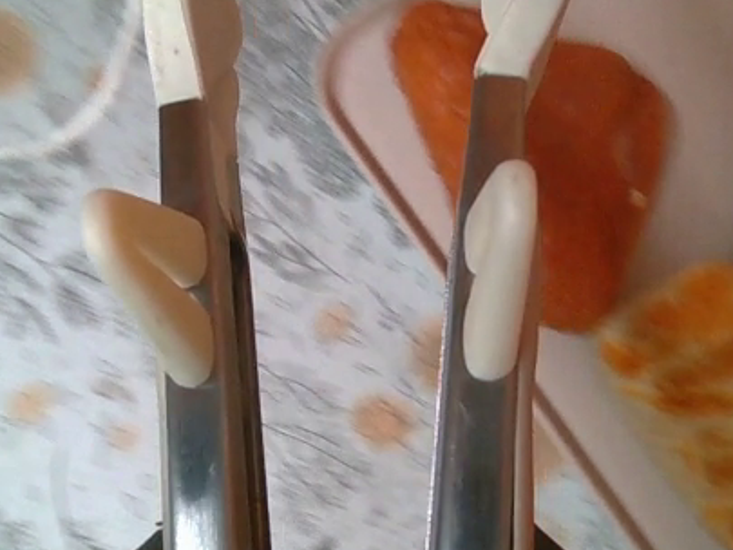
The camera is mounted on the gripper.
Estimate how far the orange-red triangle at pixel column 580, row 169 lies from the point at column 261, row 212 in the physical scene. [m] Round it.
Approximately 0.13 m.
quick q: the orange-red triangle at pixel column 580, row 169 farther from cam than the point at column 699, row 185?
No.
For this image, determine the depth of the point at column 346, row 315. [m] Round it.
It's roughly 0.29 m from the lens.
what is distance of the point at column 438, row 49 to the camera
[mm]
Close to 284 mm.
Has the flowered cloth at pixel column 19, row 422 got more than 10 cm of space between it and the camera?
Yes.
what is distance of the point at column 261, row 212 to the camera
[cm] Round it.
I'd estimate 30 cm.
